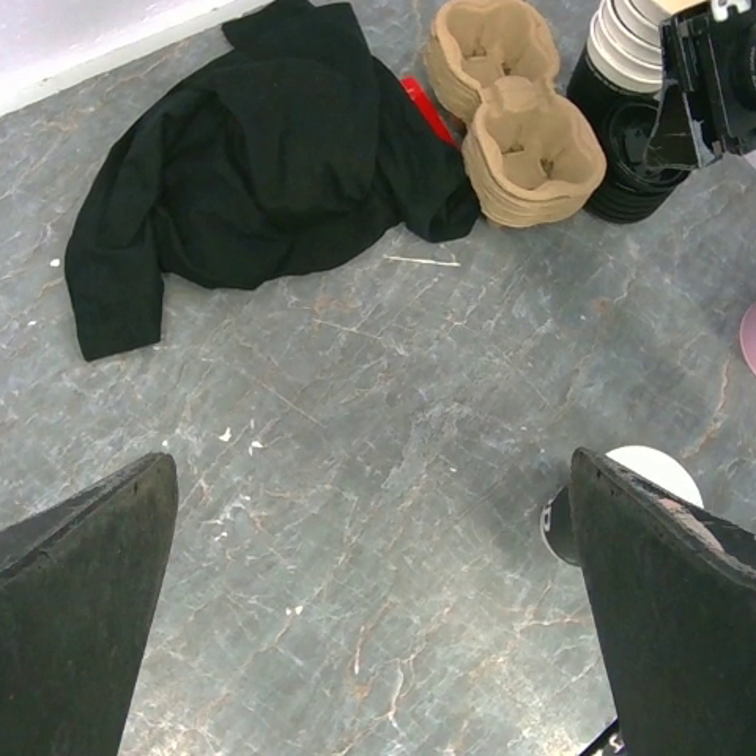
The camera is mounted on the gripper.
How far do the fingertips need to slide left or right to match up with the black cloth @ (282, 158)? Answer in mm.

73 millimeters to the left

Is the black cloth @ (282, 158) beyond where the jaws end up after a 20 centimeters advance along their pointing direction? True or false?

True

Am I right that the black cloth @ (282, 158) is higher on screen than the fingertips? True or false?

True

